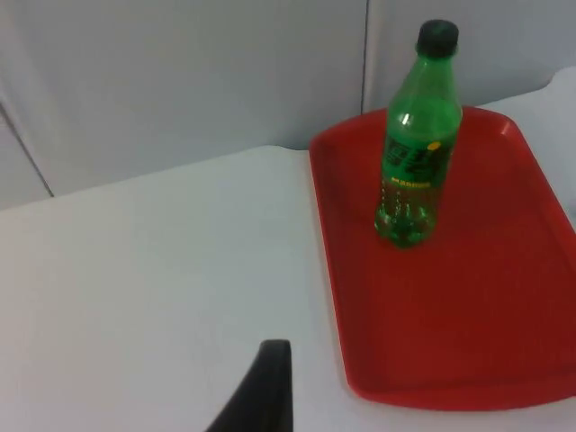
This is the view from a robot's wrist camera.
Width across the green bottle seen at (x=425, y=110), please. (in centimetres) Approximately 5.8 cm.
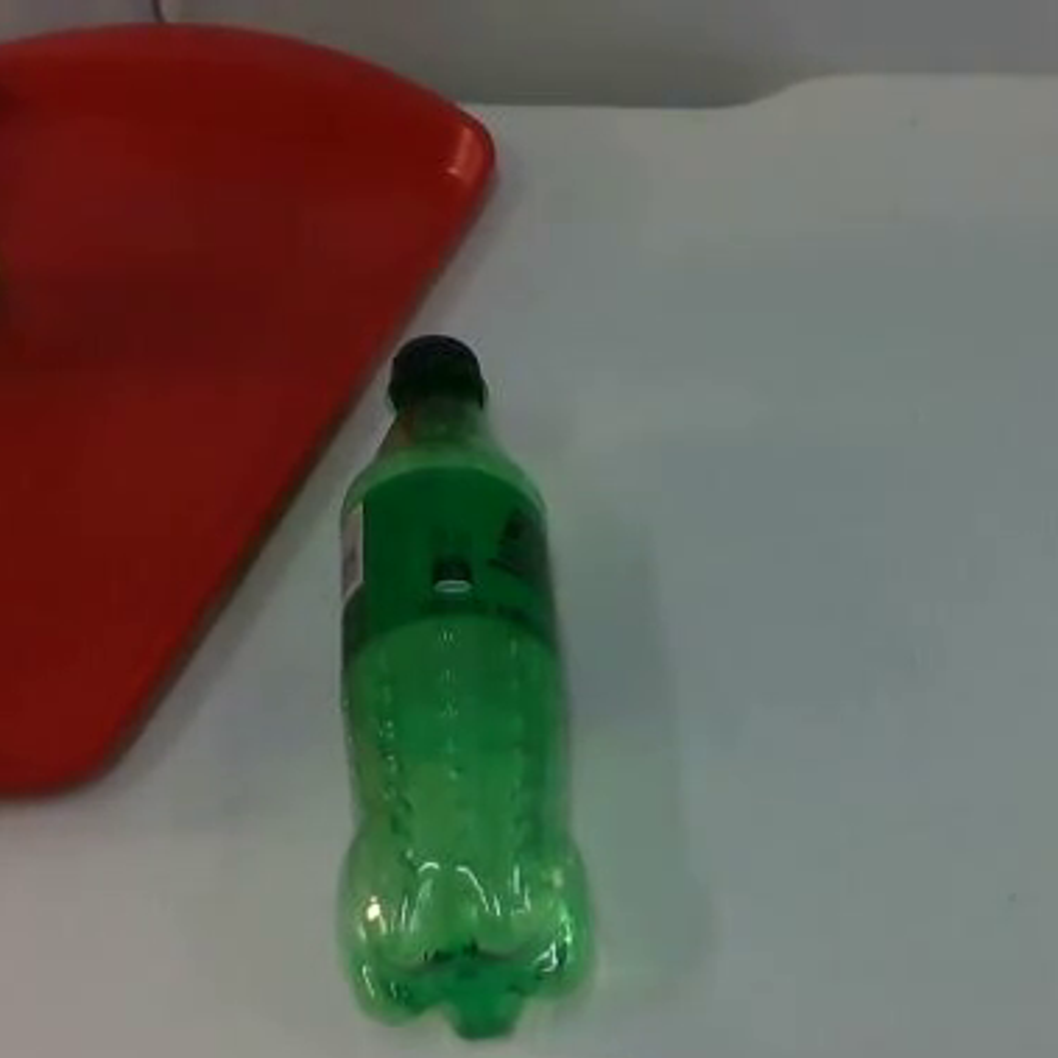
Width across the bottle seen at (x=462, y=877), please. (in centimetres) Approximately 5.7 cm.
